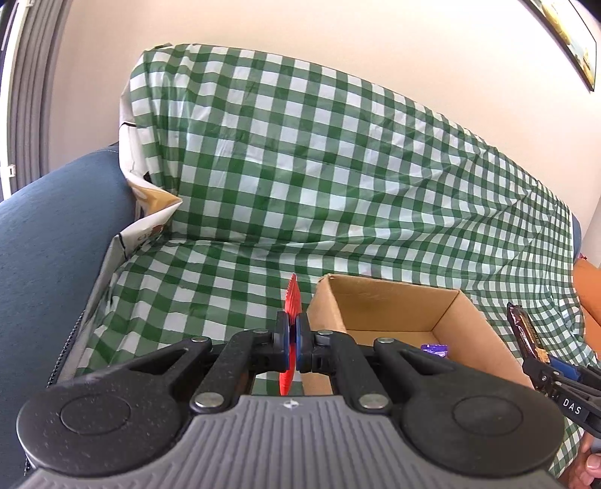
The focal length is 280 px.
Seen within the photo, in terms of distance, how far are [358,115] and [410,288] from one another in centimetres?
37.7

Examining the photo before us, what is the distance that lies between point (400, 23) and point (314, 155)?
528 mm

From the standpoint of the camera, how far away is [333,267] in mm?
621

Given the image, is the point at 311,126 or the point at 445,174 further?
the point at 445,174

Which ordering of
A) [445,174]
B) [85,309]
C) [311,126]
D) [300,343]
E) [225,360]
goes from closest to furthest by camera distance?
1. [225,360]
2. [300,343]
3. [85,309]
4. [311,126]
5. [445,174]

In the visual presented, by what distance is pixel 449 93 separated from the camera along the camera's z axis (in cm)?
66.6

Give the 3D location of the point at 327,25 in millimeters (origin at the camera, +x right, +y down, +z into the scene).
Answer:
(92, -596, 556)

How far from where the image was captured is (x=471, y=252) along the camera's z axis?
69.5 centimetres

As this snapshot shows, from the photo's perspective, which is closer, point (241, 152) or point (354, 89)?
point (241, 152)

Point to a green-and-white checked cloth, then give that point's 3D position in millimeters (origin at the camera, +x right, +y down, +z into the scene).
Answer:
(300, 169), at (16, -161, 537)

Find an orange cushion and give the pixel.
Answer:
[586, 286]

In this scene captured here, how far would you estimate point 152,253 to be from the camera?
0.479 meters

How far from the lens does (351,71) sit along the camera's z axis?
627 millimetres

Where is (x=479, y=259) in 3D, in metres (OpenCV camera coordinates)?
(0.564, 0.026, 0.708)

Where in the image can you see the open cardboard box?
[379,301]

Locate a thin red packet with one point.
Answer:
(292, 297)

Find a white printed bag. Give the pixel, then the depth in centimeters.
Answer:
(150,222), 39.8 centimeters

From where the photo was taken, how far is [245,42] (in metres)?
0.561

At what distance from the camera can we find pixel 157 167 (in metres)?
0.461

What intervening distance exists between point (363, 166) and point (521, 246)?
2.265 feet

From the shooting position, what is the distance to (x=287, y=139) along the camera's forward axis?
1.716 feet

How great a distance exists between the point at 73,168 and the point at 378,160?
606 mm
